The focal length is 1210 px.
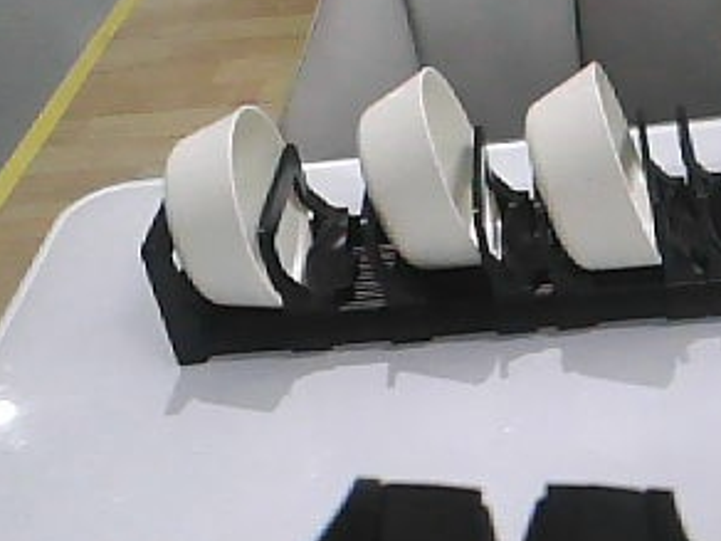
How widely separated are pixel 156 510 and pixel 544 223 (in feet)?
0.879

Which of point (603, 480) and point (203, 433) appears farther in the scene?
point (203, 433)

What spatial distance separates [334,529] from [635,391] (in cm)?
53.0

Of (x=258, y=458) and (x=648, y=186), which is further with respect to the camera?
(x=648, y=186)

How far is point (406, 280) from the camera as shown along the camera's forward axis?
2.224 ft

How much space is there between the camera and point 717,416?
23.10 inches

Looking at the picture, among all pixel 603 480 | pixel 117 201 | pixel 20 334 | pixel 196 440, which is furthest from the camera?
pixel 117 201

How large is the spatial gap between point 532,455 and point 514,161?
0.287 meters

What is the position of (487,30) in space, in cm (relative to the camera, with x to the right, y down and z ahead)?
(9.9, -18.7, 94.7)

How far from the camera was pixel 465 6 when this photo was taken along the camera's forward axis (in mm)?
940

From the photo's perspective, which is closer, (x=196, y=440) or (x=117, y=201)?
(x=196, y=440)

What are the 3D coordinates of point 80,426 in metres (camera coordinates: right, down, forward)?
(-0.149, 0.084, 0.676)

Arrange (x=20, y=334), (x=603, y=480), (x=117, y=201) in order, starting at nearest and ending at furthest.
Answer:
(x=603, y=480), (x=20, y=334), (x=117, y=201)

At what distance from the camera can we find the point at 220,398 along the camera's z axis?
673 mm

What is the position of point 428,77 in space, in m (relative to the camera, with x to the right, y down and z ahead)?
(0.038, -0.106, 0.673)

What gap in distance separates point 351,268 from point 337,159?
19.2cm

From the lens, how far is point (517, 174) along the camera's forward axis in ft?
2.656

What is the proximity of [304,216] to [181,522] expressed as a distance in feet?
0.713

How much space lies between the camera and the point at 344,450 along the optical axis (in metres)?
0.619

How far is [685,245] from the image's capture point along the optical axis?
2.178ft

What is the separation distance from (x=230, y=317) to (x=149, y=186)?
0.729 ft

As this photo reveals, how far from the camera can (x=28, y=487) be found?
0.642 m

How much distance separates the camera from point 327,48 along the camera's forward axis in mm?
895
